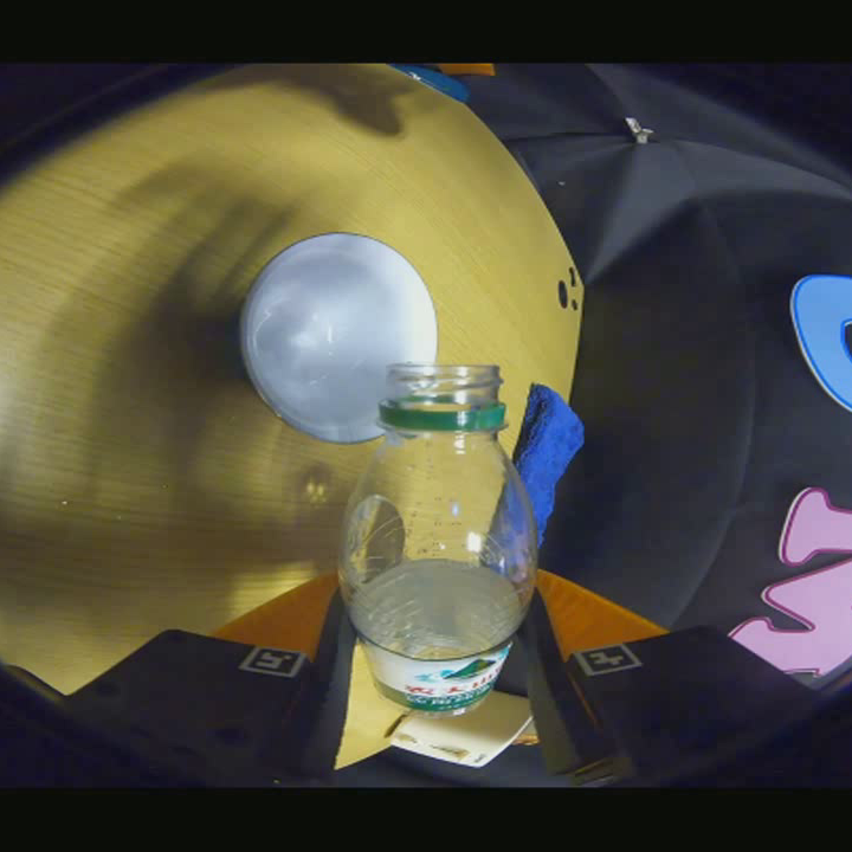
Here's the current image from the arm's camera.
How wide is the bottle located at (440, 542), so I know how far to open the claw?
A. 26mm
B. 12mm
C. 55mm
C
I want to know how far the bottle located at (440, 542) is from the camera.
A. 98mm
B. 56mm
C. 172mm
A
